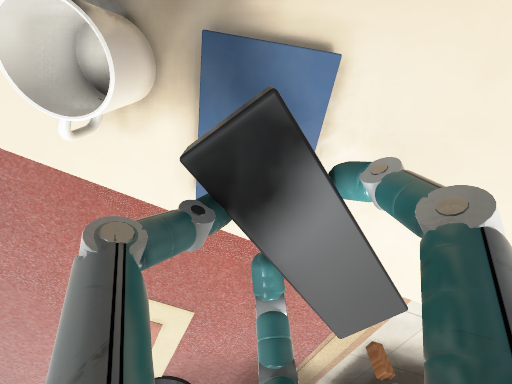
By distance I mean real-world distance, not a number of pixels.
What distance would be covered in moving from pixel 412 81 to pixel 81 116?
1.199 feet

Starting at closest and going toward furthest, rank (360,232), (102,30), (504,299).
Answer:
1. (504,299)
2. (360,232)
3. (102,30)

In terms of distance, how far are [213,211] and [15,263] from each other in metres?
1.681

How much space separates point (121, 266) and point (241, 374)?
205.2 centimetres

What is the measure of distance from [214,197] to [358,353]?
1932 mm

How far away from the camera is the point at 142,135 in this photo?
33.3 cm

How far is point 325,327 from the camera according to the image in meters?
1.408

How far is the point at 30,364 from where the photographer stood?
1692mm

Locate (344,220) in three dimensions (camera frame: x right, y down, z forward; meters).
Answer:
(0.044, 0.014, 0.119)

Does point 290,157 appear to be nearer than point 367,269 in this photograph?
Yes

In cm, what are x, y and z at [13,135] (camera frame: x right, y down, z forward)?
(-34.1, -7.9, 33.8)

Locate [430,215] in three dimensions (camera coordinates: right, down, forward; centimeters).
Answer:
(4.9, 0.7, 6.7)

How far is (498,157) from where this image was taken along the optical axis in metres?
0.335

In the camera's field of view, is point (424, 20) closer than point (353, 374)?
Yes

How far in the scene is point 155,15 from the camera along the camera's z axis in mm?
268

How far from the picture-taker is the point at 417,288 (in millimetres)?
462

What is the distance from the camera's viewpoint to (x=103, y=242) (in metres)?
0.068

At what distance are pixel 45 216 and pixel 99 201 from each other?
0.284 metres

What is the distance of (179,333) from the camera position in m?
1.460

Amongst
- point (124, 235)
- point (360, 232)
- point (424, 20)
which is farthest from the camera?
point (424, 20)

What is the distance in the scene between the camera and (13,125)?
13.04 inches

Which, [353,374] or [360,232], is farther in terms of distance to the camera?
[353,374]

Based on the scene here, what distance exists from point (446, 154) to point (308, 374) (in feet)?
6.107
